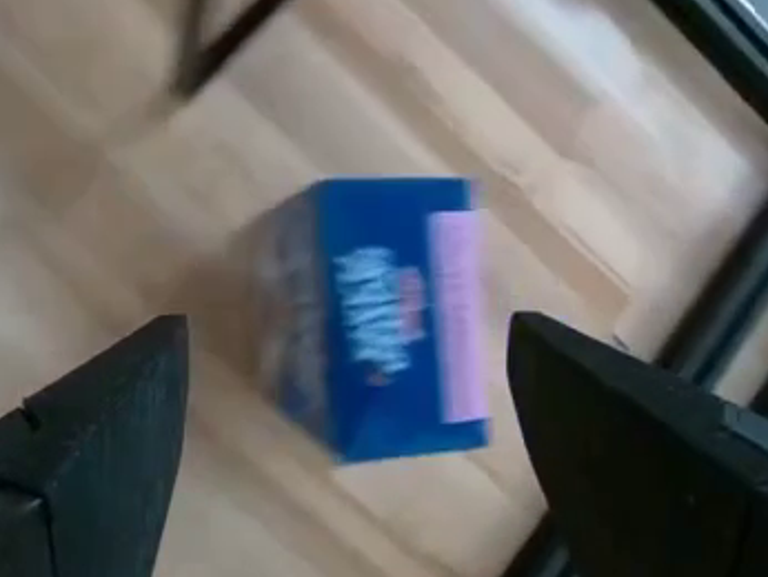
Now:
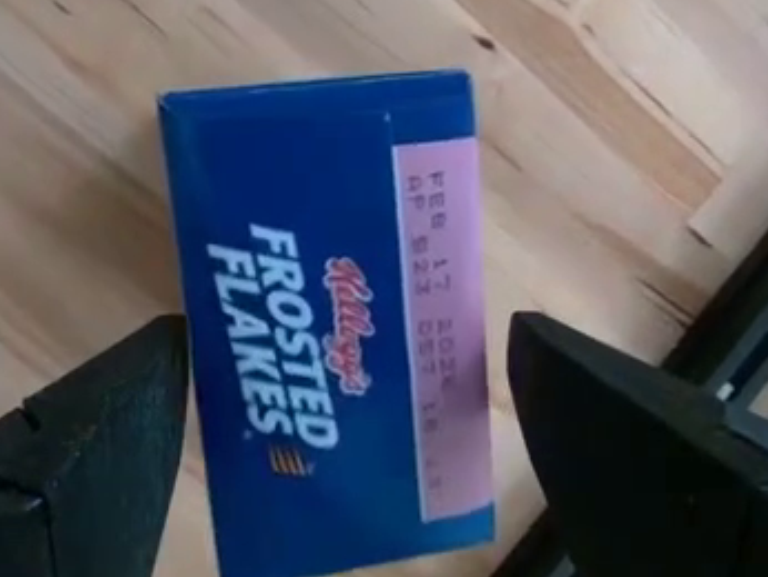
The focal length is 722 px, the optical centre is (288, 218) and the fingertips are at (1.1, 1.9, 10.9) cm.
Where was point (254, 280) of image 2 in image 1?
[357, 276]
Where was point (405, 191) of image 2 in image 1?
[437, 237]
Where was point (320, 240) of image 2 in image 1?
[397, 256]
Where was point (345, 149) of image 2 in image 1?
[403, 210]
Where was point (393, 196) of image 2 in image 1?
[429, 239]
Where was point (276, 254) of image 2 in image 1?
[370, 262]
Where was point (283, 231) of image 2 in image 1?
[375, 250]
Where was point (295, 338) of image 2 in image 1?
[378, 309]
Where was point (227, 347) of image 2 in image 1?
[338, 312]
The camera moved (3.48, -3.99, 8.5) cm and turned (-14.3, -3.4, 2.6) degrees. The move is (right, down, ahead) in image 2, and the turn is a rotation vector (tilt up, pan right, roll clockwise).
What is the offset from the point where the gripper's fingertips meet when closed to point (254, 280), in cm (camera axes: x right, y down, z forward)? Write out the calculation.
Same point in image 1: (357, 276)
Lens distortion: small
Corrected for the turn = (357, 276) rotated by (14.3, 3.4, -2.6) degrees = (400, 90)
Shift in y = 90 - 280 = -190 px
Pixels from centre = 90 - 218 = -128 px
Depth = (focal length * move down - pixels from centre * move ahead) / shift = (722 * (-3.99) - (-128) * 8.5) / (-190) = (-2880.78 - (-1088)) / (-190) = -1792.78 / (-190) = 9.4 cm
Right of the camera = (x - centre x) * depth / focal length = (254 - 288) * 9.4 / 722 = -0.4 cm
Down from the camera = (y - centre y) * depth / focal length = (280 - 218) * 9.4 / 722 = 0.8 cm
Offset = (right, down, depth) - fingertips = (-0.4, 0.8, 9.4) - (1.1, 1.9, 10.9) = (-1.5, -1.1, -1.5) cm
If I closed now, would that point be between the fingertips? maybe
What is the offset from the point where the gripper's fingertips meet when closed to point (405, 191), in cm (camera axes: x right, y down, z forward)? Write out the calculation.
Same point in image 1: (437, 237)
Lens distortion: small
Corrected for the turn = (437, 237) rotated by (14.3, 3.4, -2.6) degrees = (484, 45)
Shift in y = 45 - 191 = -146 px
Pixels from centre = 45 - 218 = -173 px
Depth = (focal length * move down - pixels from centre * move ahead) / shift = (722 * (-3.99) - (-173) * 8.5) / (-146) = (-2880.78 - (-1470.5)) / (-146) = -1410.28 / (-146) = 9.7 cm
Right of the camera = (x - centre x) * depth / focal length = (405 - 288) * 9.7 / 722 = 1.6 cm
Down from the camera = (y - centre y) * depth / focal length = (191 - 218) * 9.7 / 722 = -0.4 cm
Offset = (right, down, depth) - fingertips = (1.6, -0.4, 9.7) - (1.1, 1.9, 10.9) = (0.5, -2.3, -1.2) cm
If I closed now, would that point be between the fingertips? no
